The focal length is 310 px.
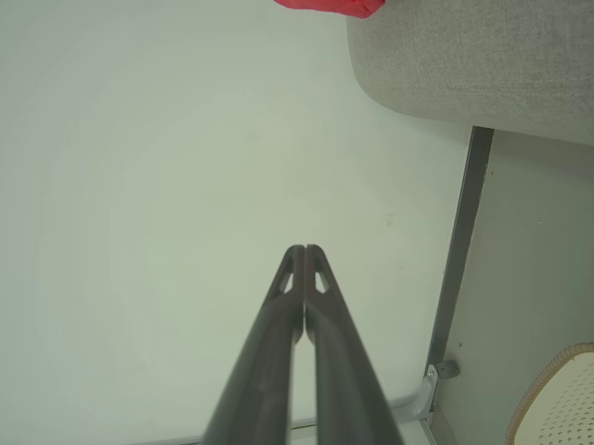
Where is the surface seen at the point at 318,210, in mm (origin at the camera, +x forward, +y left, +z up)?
(647, -47, 26)

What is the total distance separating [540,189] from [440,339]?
1.704 feet

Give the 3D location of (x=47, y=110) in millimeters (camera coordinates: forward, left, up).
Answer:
(512, 404, 181)

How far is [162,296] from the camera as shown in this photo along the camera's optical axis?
26.62 inches

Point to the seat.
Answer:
[540, 62]

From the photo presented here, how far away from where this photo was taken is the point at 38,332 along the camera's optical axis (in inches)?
26.23

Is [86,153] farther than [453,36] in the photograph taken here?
Yes

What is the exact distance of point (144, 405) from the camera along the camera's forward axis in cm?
79.5

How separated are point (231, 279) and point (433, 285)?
1.689 ft

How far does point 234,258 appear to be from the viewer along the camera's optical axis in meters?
0.665

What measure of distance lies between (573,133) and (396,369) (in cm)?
87.4

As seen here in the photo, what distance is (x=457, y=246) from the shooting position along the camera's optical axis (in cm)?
72.0

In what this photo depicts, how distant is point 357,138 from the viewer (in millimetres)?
598

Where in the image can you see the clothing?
(333,7)

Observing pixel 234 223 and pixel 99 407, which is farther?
pixel 99 407

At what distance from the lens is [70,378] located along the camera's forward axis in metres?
0.730

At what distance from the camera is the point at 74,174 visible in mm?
556

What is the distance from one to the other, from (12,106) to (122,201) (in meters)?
0.212

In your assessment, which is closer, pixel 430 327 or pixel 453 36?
pixel 453 36
